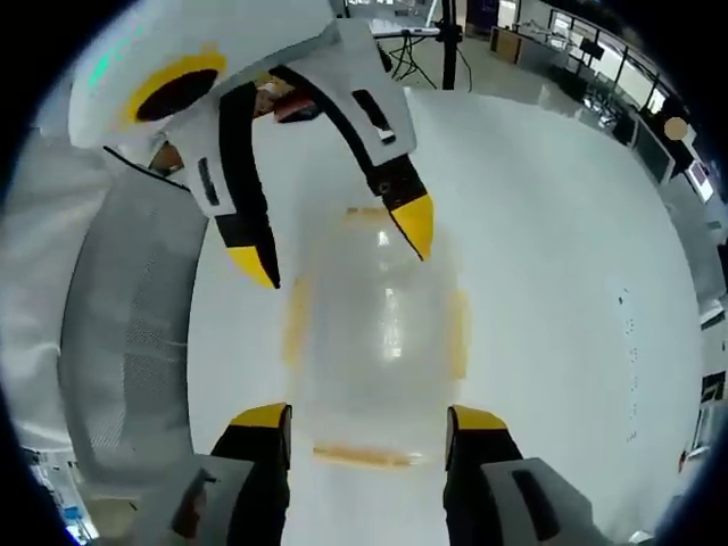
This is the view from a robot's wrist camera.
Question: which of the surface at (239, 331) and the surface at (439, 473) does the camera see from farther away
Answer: The surface at (239, 331).

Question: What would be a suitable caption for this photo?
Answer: Yellow-tipped robot grippers hover over a taped patch on a white table.

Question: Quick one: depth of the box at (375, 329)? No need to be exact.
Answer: 22 centimetres.

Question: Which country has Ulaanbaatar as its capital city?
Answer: Mongolia

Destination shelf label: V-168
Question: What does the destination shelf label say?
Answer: The destination shelf label says V-168.

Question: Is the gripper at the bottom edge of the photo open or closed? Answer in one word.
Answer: Open

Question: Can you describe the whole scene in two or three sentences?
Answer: A wide fisheye view looks down on a white table with a shiny, clear rectangular sheet or patch on it, edged with strips of yellowish tape. Black gripper fingers with yellow tips reach in from the bottom, and another pair on a white robot arm reaches in from the upper left. A grey mesh bin-like object sits to the left, and a room with desks and windows is visible in the background.

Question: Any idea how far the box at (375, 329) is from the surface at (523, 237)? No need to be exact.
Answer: 20 centimetres.

